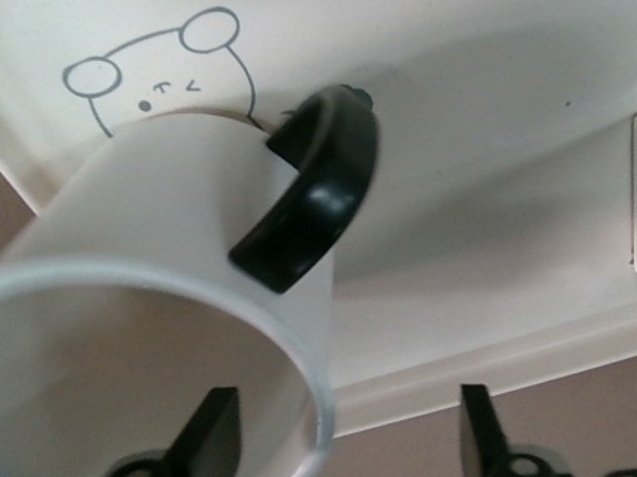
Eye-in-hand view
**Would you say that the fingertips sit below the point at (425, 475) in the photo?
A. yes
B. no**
B.

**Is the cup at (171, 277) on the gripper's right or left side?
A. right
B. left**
B.

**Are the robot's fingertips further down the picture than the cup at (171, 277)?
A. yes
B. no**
A.

